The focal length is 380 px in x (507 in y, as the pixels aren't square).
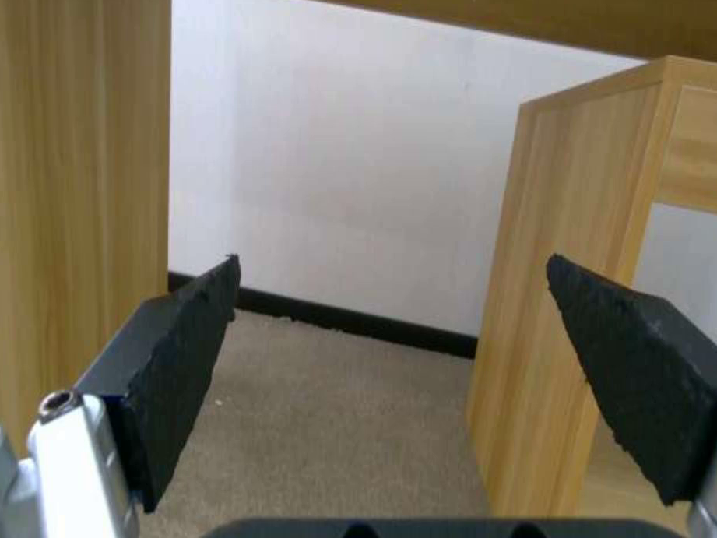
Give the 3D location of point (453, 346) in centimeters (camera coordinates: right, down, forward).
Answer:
(25.4, 15.7, 100.4)

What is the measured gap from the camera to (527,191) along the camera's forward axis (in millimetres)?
543

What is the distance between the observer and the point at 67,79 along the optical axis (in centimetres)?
48.1

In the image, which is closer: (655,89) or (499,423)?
(655,89)

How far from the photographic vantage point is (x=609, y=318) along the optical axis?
9.4 cm

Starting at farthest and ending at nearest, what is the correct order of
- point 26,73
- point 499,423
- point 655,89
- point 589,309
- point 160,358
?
point 499,423
point 26,73
point 655,89
point 589,309
point 160,358

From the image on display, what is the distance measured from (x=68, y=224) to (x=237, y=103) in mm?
529

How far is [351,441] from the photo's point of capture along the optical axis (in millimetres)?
670

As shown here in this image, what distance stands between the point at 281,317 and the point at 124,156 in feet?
1.730

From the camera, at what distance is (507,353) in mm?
559

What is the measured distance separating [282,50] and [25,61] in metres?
0.576

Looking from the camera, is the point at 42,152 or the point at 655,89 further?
the point at 42,152

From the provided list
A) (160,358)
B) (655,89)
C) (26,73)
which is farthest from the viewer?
(26,73)

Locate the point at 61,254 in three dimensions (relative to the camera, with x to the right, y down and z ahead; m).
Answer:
(-0.397, -0.015, 0.505)

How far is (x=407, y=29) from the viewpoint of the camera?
0.885 m

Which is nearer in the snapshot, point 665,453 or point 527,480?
point 665,453

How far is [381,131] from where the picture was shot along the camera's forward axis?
0.934 meters

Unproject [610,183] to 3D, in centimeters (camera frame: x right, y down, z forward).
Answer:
(23.8, -6.1, 34.9)

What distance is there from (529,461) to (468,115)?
0.649 metres

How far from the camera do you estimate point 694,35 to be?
0.562m

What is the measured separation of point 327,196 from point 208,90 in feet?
1.183

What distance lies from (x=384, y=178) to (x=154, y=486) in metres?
0.911

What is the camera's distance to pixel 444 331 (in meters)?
1.007
